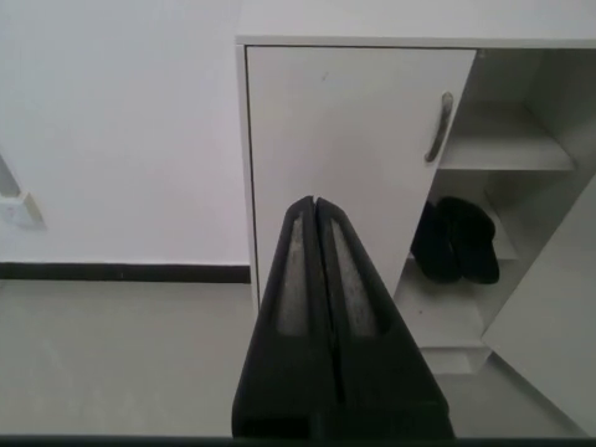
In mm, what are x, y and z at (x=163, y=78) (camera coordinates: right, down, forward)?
(-245, -263, 738)

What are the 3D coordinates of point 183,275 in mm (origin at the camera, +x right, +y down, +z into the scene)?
(-311, 139, 1094)

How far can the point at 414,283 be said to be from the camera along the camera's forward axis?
39.16 inches

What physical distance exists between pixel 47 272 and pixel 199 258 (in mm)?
420

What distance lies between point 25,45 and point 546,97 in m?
0.904

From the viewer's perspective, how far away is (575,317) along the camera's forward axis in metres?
0.701

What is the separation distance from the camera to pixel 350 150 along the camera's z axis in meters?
0.519

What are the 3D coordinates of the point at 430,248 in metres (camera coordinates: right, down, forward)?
(0.246, 0.048, 0.777)

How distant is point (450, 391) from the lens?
960 mm

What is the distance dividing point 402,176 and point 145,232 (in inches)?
26.98

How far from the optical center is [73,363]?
951mm

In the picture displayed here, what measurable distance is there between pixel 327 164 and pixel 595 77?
42.2cm

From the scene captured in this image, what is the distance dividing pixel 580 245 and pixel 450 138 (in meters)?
0.258

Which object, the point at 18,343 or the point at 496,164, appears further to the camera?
the point at 18,343

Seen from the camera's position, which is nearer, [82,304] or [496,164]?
[496,164]

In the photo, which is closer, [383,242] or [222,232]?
[383,242]

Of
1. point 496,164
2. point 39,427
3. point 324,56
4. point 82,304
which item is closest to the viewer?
point 324,56

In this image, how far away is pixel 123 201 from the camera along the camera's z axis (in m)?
0.931

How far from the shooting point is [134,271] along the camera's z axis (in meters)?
1.081

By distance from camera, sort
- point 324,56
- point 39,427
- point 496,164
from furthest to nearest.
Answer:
point 39,427, point 496,164, point 324,56

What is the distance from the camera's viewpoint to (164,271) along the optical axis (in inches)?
42.71

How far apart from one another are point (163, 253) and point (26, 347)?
1.299 ft

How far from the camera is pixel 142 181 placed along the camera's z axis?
2.929ft
